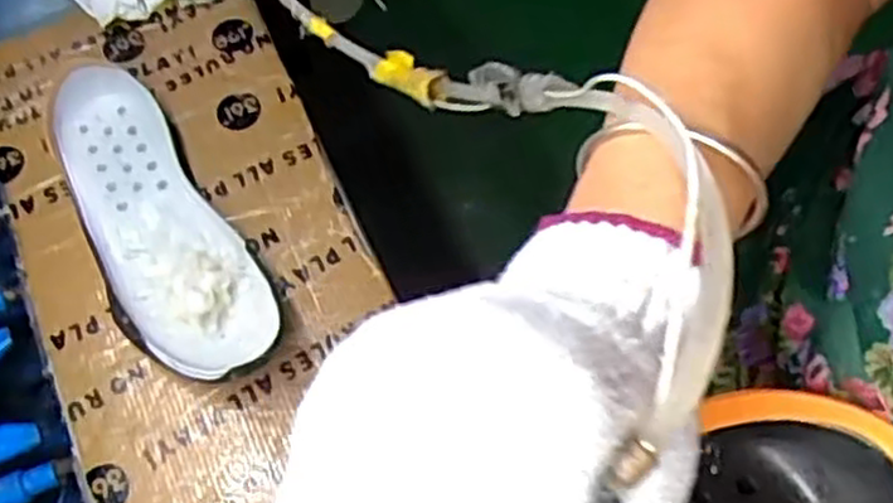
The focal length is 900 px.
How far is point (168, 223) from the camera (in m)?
0.61
